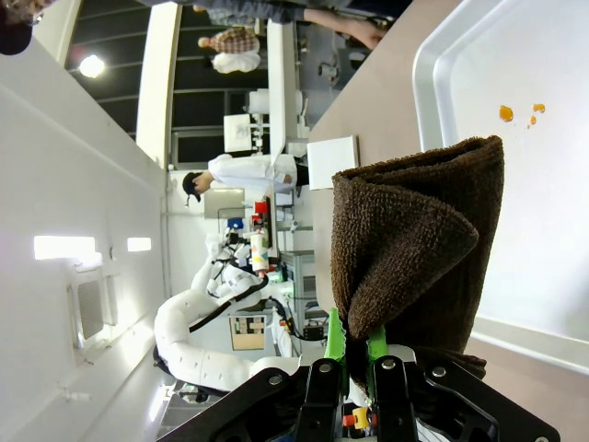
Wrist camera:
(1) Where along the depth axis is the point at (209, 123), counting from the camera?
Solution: I'd say 518.3 centimeters.
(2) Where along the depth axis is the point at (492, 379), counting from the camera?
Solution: I'd say 29.7 centimeters.
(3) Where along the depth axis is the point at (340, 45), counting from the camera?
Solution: I'd say 220.4 centimeters.
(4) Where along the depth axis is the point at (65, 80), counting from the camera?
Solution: I'd say 214.6 centimeters.
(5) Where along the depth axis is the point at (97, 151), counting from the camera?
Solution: I'd say 290.9 centimeters.
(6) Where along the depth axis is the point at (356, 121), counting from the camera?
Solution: I'd say 68.0 centimeters.
